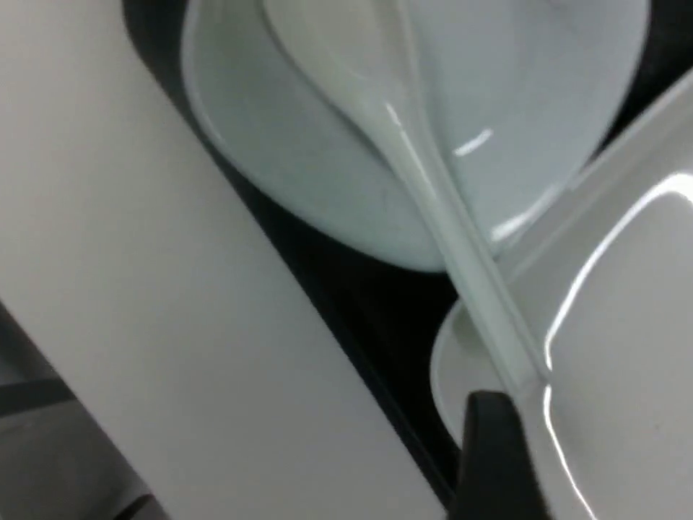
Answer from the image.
Operator: What's the camera depth reading for the plate at 660,289? Roughly is fine.
Robot: 0.23 metres
Operator: For this photo, is the spot at 312,270 or the spot at 496,62 closer to the camera?
Robot: the spot at 496,62
Operator: Please report the distance between the lens and the spot at 351,300. Roughly is fine.
Robot: 0.24 metres
Operator: How far away does the spot at 151,482 sit from the point where this was shot? Roughly is fine.
Robot: 0.27 metres
